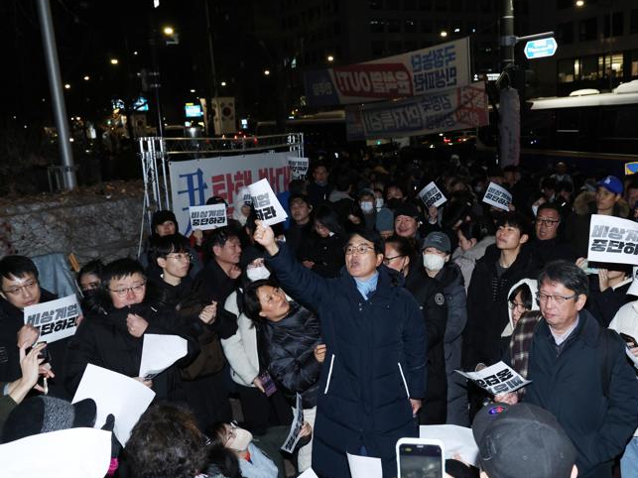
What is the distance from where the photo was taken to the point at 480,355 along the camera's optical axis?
217 inches

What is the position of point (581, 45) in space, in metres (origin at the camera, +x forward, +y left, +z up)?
(52.90, -22.63, 16.71)

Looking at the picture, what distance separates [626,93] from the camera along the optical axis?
1815cm

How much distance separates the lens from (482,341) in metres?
5.50

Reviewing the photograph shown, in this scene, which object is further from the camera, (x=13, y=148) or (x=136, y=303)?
(x=13, y=148)

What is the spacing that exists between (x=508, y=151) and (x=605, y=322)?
10091 millimetres

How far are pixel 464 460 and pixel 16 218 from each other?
245 inches

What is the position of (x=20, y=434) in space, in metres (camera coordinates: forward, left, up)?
(2.75, 1.24, -0.82)

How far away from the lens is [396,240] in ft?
17.6

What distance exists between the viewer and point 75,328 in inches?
187

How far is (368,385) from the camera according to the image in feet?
13.0

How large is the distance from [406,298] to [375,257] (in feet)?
1.15

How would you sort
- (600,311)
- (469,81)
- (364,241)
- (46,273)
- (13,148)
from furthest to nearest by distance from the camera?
(469,81) > (13,148) > (46,273) > (600,311) > (364,241)

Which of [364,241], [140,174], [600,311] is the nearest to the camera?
[364,241]

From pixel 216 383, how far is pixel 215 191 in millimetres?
4518

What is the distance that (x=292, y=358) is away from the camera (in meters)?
4.55

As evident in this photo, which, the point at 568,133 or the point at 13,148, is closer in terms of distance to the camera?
the point at 13,148

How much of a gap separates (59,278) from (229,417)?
355cm

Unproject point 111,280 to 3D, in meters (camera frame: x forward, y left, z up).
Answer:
(4.64, 1.46, -0.30)

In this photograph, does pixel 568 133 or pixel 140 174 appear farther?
pixel 568 133

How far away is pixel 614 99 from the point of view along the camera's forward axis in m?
18.4

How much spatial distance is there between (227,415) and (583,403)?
287cm

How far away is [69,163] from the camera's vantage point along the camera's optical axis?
9.31m
